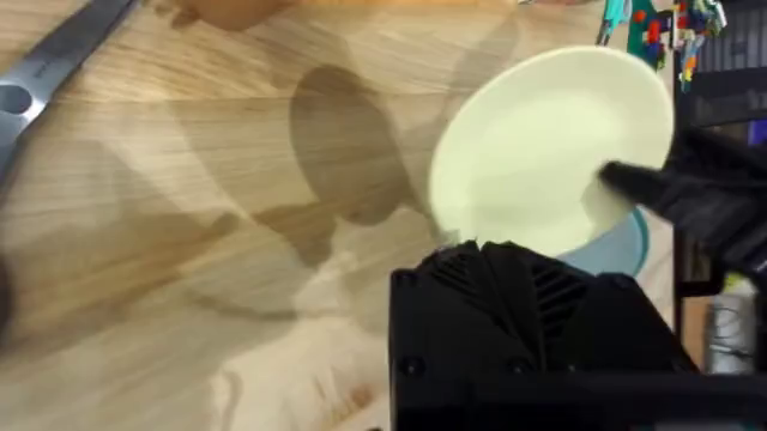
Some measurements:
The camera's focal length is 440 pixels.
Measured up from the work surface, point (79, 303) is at 0.0 cm.
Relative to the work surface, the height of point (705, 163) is 19.2 cm.
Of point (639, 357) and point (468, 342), point (468, 342) is lower.
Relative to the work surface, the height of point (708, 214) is 19.8 cm.
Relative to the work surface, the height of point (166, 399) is 0.0 cm.
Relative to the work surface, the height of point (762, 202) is 21.5 cm.
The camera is 23.2 cm above the work surface.
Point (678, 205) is 18.8 cm above the work surface.
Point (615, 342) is 19.8 cm above the work surface.
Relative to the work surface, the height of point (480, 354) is 17.7 cm.
